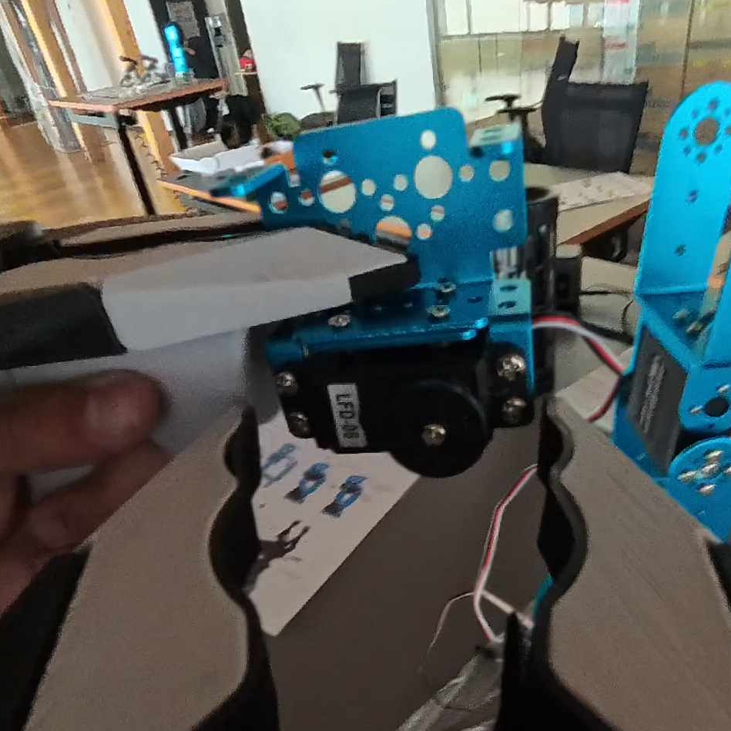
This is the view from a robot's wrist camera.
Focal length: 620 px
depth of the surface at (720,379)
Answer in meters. 0.173 m.
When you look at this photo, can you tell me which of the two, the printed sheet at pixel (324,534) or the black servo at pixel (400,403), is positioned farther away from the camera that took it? The printed sheet.
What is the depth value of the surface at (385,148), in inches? 5.2 in.
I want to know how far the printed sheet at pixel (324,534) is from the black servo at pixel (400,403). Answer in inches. 14.4 in.
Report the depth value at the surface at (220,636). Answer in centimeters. 7.3 cm.
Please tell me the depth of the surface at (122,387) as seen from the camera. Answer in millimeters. 154 mm.
